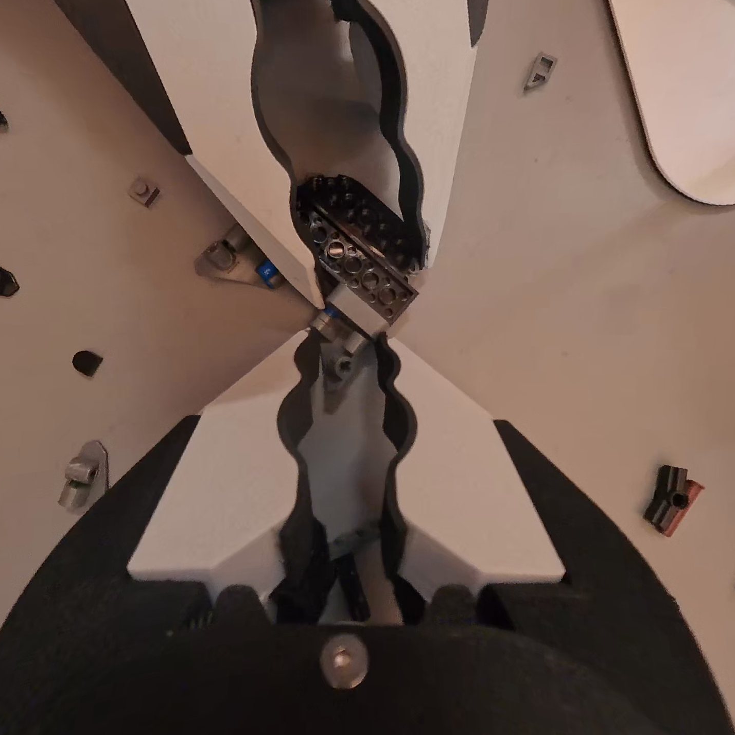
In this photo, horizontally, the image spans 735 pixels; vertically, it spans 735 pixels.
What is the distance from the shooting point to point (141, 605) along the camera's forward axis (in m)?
0.056

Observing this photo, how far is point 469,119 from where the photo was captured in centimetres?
16.9

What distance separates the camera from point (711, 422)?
171 mm

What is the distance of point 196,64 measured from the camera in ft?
0.306

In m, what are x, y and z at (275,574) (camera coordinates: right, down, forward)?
(-0.016, 0.036, 0.070)

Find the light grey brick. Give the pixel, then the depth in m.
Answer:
(361, 307), 0.141 m

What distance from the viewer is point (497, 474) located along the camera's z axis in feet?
0.264

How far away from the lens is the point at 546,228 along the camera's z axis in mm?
169

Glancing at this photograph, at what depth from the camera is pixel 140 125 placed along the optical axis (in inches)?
6.04

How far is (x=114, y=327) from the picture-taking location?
14.8cm

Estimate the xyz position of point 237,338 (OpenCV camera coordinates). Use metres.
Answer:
(-0.049, -0.010, 0.153)

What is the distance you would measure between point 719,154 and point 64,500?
0.280 meters

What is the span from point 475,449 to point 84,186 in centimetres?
16.5

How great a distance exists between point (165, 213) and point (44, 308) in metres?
0.055

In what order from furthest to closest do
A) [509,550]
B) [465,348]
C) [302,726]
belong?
[465,348] > [509,550] > [302,726]

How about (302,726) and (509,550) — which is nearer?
(302,726)

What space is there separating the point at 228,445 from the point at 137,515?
0.82 inches

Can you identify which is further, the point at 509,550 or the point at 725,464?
the point at 725,464
